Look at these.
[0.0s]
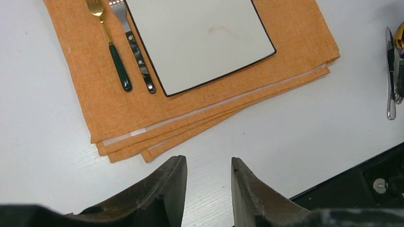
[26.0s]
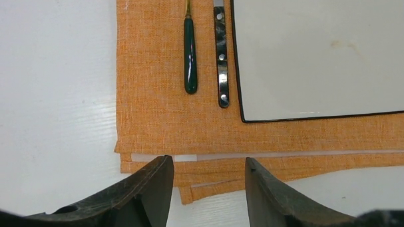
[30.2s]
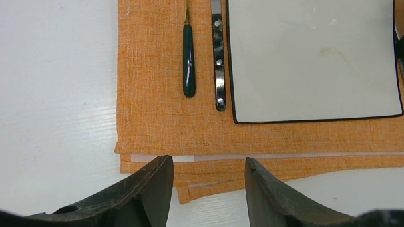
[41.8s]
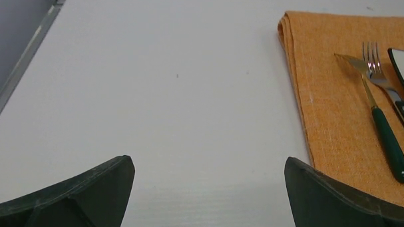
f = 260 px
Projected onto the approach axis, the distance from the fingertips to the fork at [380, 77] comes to 18.1 cm.
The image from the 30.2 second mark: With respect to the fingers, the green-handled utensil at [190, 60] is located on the left.
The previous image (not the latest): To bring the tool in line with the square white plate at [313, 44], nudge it right.
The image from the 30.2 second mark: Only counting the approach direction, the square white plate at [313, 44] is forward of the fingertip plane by 21.1 cm.
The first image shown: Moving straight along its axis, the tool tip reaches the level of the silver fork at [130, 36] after 33.5 cm.
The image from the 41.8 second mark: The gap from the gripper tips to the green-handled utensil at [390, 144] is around 20.7 cm.
